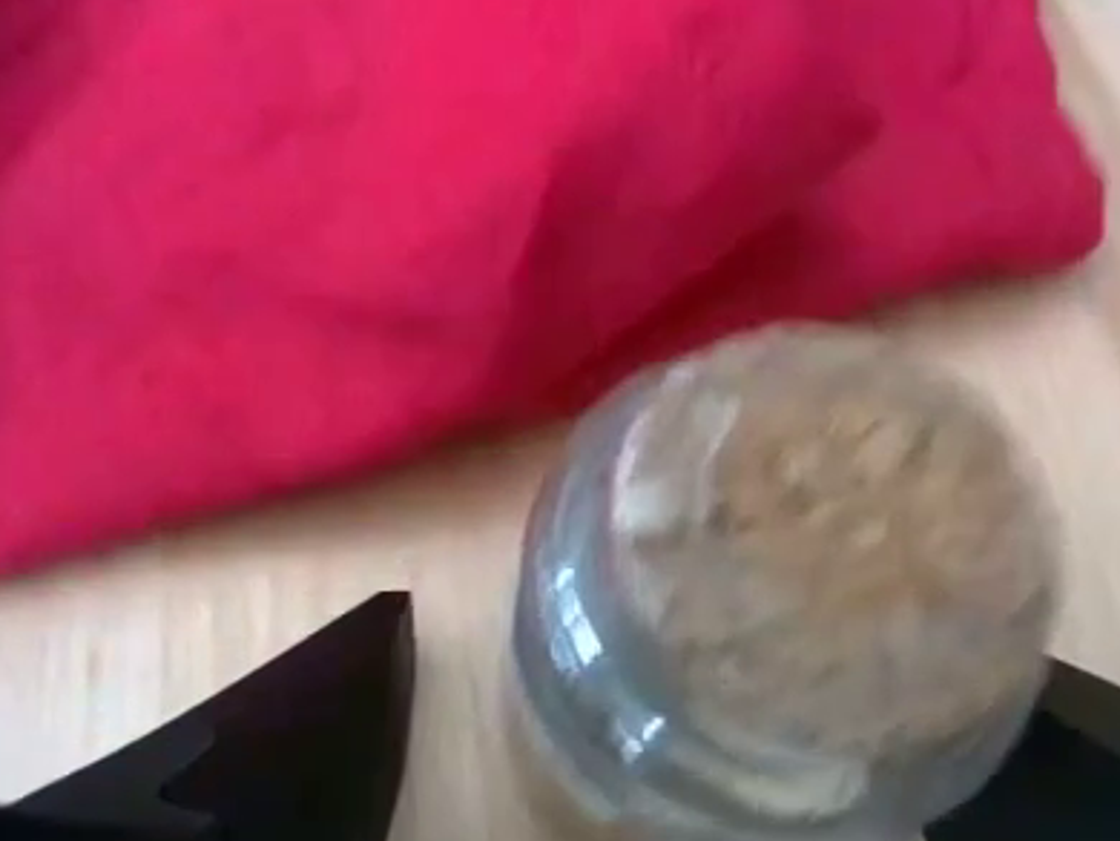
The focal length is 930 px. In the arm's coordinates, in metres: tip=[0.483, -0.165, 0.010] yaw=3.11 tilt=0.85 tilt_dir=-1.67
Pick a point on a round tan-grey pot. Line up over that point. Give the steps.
Round tan-grey pot: at (788, 624)
Going straight down, the gripper lands at: (622, 635)
Offset right in the image ≈ 0.003 m
Offset up in the image ≈ -0.015 m
Image right, in the arm's axes = (cos(yaw), sin(yaw)) = (cos(3.11), sin(3.11)) = (-1.000, 0.032)
Image up, in the arm's axes = (-sin(yaw), cos(yaw)) = (-0.032, -1.000)
Move = offset right × image right + offset up × image up = 0.003 × (-1.000, 0.032) + (-0.015) × (-0.032, -1.000) = (-0.003, 0.015) m
Target = tip + move = (0.483, -0.165) + (-0.003, 0.015) = (0.480, -0.150) m
Length of the move = √((-0.003)² + 0.015²) = 0.015 m
Lined up before moving (within 0.02 m)? 0.015 < 0.02, so yes
